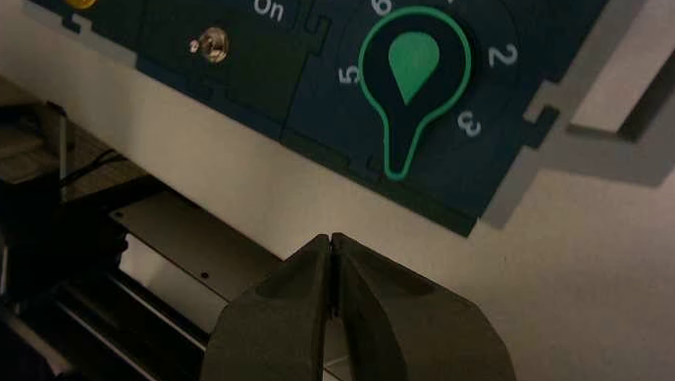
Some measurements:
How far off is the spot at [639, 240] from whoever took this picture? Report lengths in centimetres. 24.5
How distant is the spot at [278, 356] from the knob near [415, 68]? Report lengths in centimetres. 11.9
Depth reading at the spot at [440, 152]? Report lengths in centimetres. 18.2
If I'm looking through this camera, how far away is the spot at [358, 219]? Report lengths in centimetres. 30.3
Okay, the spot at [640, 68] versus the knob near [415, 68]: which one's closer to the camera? knob near [415, 68]
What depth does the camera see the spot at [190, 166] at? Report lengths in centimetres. 34.2
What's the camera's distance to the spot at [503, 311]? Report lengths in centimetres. 28.5
